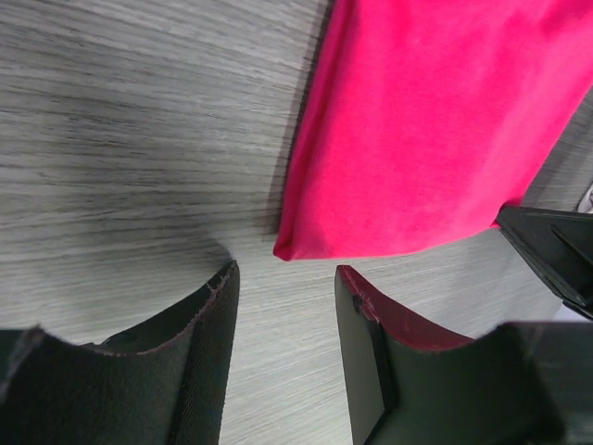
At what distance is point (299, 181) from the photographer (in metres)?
0.141

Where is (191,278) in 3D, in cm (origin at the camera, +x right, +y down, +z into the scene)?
(-4.1, 2.1, 14.1)

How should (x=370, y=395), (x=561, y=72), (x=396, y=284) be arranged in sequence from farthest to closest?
(x=396, y=284) > (x=561, y=72) > (x=370, y=395)

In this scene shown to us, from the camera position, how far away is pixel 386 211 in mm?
161

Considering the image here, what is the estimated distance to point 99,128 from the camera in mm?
99

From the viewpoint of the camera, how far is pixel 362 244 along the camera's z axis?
6.39 inches

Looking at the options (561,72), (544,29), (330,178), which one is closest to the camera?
(330,178)

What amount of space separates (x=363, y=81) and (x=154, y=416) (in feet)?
0.377

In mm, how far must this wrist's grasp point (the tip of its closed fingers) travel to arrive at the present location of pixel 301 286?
36

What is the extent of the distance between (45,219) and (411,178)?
0.136 m

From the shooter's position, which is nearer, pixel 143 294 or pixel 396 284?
pixel 143 294

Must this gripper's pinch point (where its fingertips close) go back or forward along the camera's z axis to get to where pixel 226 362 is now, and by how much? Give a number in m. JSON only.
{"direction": "back", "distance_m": 0.036}

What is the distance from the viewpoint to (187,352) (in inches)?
2.74

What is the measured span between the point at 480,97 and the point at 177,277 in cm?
14.8

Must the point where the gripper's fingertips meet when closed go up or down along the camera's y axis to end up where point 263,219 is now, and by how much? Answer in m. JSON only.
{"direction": "up", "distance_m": 0.020}

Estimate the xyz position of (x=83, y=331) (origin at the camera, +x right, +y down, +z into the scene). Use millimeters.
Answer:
(-74, 37, 125)

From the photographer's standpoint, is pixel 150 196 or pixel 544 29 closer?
pixel 150 196

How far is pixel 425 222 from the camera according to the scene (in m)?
0.178

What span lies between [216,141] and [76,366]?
92 millimetres

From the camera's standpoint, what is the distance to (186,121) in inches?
4.41

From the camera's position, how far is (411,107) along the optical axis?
5.63 inches

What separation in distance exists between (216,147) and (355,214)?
63 millimetres

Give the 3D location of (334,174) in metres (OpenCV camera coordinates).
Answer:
(0.014, -0.019, 0.138)

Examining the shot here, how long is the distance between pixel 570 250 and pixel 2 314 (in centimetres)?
30.8

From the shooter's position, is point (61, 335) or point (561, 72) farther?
point (561, 72)

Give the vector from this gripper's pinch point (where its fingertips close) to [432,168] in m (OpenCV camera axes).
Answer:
(0.064, -0.044, 0.014)

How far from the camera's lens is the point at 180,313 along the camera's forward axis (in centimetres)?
8.9
